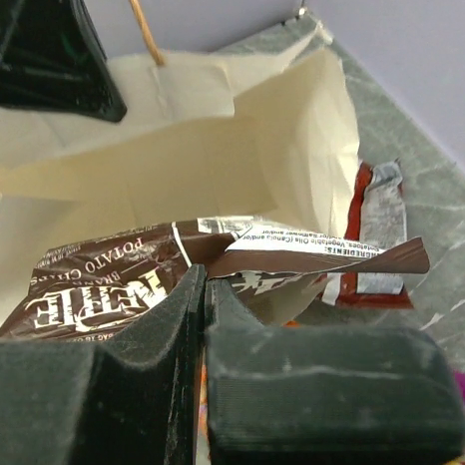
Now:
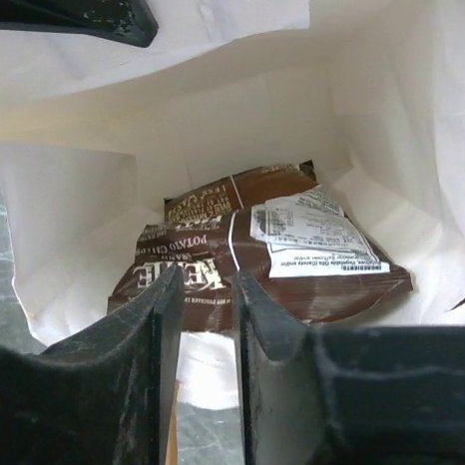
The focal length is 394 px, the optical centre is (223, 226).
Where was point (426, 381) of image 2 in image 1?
on the gripper
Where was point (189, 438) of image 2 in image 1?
hidden
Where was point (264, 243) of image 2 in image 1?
moved
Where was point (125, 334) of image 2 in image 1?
on the gripper
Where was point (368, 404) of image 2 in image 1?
on the gripper
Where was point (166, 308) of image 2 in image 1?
on the gripper
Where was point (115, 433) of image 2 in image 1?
on the gripper
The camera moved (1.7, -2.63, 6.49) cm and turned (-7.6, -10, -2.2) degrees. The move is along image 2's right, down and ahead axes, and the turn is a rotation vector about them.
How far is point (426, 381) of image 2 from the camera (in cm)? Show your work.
In image 1: it moves with the camera, so can't triangulate
Depth by eye ≈ 3.2 cm
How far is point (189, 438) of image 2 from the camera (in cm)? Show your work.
In image 1: hidden, so can't triangulate
Depth by eye ≈ 38.2 cm
